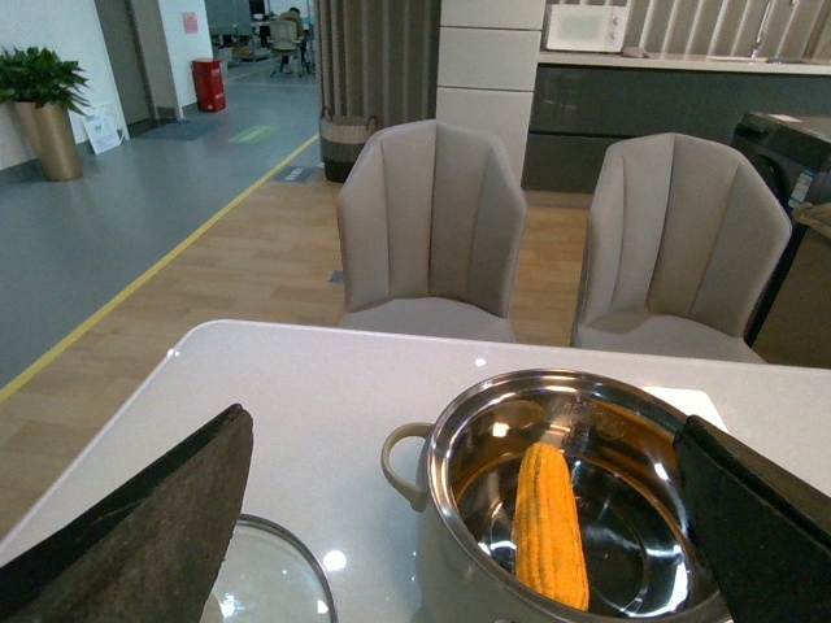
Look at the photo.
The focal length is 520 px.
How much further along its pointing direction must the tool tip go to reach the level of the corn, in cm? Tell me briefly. Roughly 17.7 centimetres ahead of the tips.
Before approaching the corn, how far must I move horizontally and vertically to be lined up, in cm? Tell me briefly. Jog 9.0 centimetres to the right and 25.8 centimetres down.
